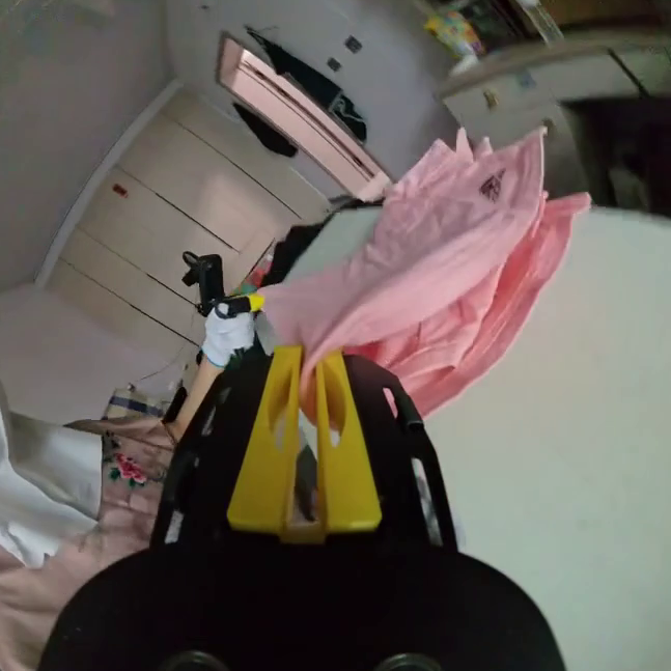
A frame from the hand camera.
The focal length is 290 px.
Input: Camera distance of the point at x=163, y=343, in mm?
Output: 2801 millimetres
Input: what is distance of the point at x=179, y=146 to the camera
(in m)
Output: 2.288 metres
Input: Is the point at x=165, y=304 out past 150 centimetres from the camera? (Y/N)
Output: Y
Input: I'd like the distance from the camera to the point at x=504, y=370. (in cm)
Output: 22.9 centimetres
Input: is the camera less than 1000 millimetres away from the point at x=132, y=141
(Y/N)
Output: N
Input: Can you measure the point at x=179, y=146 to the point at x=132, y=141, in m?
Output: 0.506 metres
